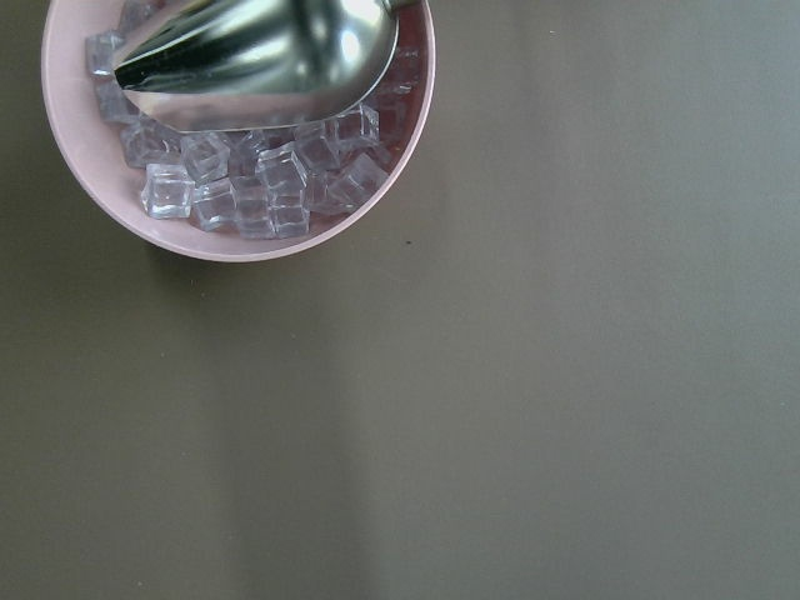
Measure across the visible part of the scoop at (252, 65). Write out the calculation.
Real span: about 14.4 cm
Edge pixels: (116, 65), (388, 65)
Apparent span = 388 - 116 = 272 px
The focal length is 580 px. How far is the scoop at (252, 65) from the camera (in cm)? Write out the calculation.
Distance = focal length * real span / apparent span = 580 * 14.4 / 272 = 30.7 cm
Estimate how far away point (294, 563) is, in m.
0.391
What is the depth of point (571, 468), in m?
0.381
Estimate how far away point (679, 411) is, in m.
0.378
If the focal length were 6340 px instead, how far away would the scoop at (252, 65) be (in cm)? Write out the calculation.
Distance = focal length * real span / apparent span = 6340 * 14.4 / 272 = 335.6 cm
